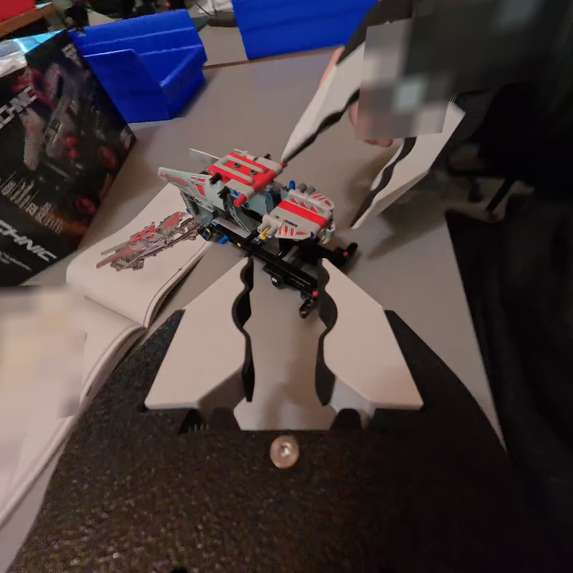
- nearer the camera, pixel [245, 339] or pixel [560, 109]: Pixel [245, 339].
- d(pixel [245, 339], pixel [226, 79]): 64.6 cm.
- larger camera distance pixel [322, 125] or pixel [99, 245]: Pixel [99, 245].
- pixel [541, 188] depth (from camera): 26.2 cm.
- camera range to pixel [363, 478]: 4.6 cm.
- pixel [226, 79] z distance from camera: 51.7 cm.
